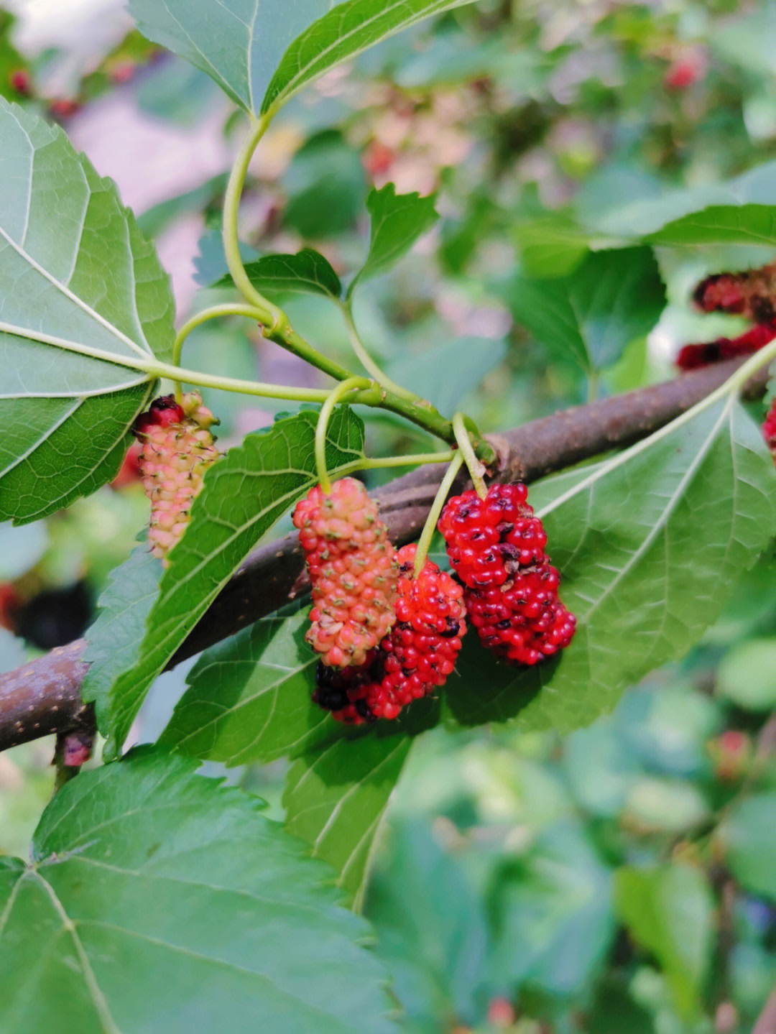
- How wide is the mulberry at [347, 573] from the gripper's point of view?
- 1.1 cm
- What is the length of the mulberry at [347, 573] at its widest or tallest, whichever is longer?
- 2.2 cm
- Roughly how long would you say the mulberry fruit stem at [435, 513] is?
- 1.8 cm
